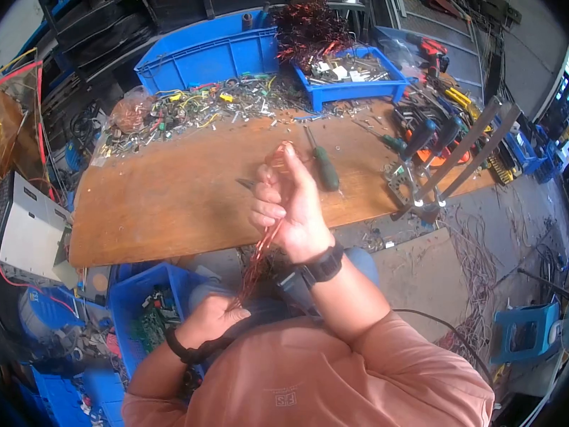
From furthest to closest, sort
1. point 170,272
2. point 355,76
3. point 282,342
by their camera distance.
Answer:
point 170,272
point 355,76
point 282,342

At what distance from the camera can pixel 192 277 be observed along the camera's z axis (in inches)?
34.03

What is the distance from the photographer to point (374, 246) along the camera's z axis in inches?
43.53

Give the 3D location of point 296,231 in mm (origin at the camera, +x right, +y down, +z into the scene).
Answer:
(14, 21, 257)

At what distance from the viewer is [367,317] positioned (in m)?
0.278

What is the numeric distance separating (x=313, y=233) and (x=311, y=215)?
0.022m

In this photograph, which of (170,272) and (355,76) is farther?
(170,272)

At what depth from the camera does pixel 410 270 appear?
3.298 feet

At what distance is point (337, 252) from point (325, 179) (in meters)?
0.219

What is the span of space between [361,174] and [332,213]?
0.392 ft

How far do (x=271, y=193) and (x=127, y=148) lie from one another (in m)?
0.613

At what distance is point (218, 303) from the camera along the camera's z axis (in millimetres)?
300

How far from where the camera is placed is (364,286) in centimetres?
28.6

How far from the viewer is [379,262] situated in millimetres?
1041

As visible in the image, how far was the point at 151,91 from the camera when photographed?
0.556m

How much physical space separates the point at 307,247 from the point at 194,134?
472mm

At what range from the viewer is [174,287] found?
0.702m

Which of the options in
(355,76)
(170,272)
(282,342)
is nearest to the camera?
(282,342)

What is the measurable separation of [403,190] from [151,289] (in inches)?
43.62

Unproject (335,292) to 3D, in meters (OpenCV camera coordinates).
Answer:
(0.068, 0.106, 0.274)

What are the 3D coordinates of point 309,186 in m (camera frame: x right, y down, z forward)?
(0.029, -0.031, 0.253)

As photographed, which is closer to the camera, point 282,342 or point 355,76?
point 282,342
